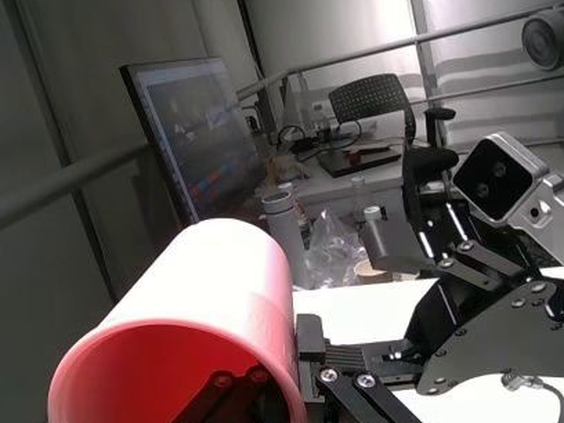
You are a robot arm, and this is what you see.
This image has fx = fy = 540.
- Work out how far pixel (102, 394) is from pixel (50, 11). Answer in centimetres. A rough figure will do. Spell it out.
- One hundred forty-three centimetres
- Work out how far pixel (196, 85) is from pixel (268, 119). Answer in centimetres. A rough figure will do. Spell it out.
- One hundred sixty-eight centimetres
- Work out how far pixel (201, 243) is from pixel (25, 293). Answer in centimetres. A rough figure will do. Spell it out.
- One hundred seven centimetres
